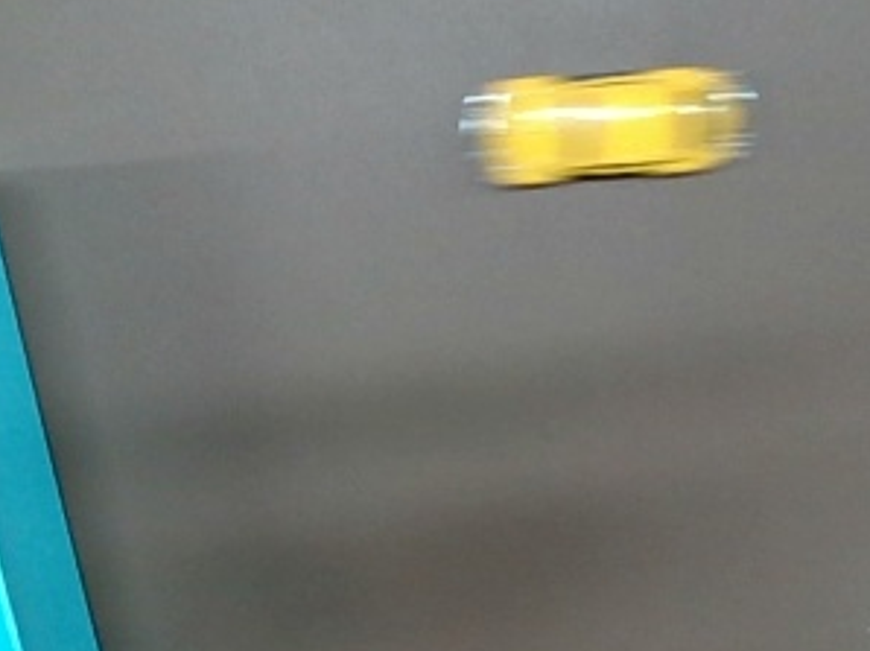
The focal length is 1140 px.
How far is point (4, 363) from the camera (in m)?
0.504
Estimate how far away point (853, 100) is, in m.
0.515
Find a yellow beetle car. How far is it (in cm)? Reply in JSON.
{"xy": [547, 129], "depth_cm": 51.7}
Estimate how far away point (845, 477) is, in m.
0.547
